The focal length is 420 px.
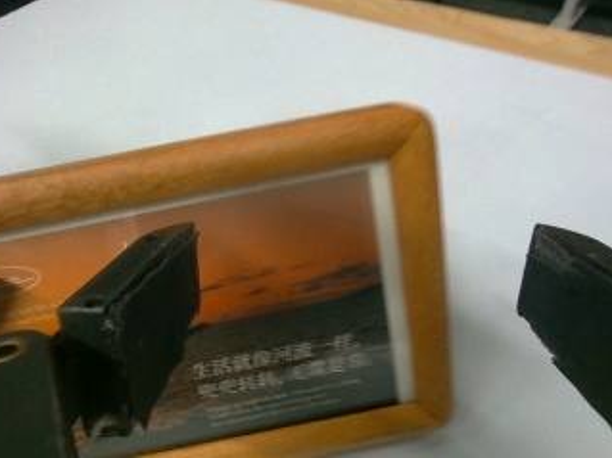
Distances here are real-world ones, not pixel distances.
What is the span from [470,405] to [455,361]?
1.9cm

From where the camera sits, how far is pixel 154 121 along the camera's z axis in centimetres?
32.0

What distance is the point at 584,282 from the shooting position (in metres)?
0.07

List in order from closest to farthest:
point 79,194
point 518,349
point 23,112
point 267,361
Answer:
point 79,194
point 267,361
point 518,349
point 23,112

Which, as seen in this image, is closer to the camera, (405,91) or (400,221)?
(400,221)

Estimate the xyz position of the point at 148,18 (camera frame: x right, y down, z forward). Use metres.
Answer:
(-0.164, -0.221, 0.438)

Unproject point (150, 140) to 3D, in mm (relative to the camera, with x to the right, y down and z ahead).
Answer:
(-113, -64, 306)

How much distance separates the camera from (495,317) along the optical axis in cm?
19.0

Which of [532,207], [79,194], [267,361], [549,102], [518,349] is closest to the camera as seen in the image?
[79,194]

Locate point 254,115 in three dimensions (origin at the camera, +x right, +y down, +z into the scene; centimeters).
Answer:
(-3.8, -8.3, 30.8)

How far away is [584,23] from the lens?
55.32 inches

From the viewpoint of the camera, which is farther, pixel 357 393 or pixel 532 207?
pixel 532 207

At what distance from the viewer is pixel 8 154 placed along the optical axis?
12.59 inches

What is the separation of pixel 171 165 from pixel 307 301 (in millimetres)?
66

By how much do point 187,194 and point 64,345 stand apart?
6.7cm

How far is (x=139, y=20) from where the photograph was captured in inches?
17.29

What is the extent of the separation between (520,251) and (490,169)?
5.9 centimetres

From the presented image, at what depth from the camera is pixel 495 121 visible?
269mm

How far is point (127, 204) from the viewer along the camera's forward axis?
0.13m

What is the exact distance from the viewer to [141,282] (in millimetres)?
70

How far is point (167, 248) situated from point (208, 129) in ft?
0.79

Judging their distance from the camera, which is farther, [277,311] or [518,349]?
[518,349]

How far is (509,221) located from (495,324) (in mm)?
62
